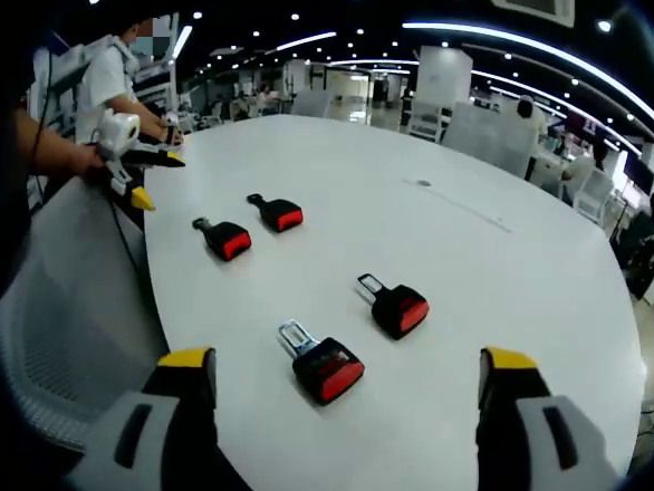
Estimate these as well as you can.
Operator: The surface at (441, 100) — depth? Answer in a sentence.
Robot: Its depth is about 4009 millimeters.
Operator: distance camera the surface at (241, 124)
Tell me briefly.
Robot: Estimated at 1354 millimeters.
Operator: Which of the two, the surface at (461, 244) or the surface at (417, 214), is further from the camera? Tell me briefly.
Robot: Probably the surface at (417, 214).
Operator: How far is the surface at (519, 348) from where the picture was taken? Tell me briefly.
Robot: Depth: 198 millimeters.
